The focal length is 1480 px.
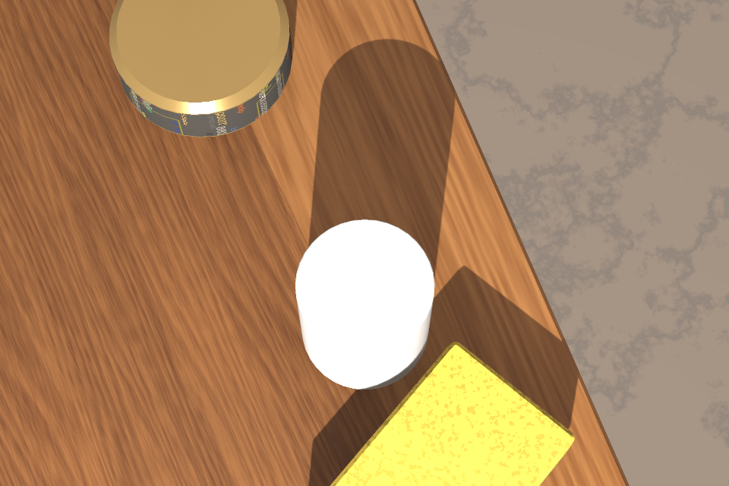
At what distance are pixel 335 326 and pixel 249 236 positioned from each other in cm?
10.1

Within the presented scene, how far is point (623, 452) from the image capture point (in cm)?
145.7

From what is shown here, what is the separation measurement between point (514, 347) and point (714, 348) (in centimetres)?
86.1

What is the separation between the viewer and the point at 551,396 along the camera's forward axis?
2.206ft

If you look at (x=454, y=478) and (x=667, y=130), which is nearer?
(x=454, y=478)

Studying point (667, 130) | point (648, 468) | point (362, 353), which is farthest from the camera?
point (667, 130)

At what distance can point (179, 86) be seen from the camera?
68.4 cm

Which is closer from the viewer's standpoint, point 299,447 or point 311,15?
point 299,447

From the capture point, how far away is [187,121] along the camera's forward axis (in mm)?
692

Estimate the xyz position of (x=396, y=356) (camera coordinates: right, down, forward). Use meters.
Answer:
(0.014, 0.048, 0.630)

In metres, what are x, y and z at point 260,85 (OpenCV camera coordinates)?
(-0.048, -0.073, 0.687)

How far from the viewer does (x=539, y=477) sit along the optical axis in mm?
631

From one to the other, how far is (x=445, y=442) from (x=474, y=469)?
0.66 inches

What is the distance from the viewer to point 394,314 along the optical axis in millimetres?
615

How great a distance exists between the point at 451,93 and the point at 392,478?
7.78 inches

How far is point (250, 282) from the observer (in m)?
0.690

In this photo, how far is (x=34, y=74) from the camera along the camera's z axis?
724 millimetres
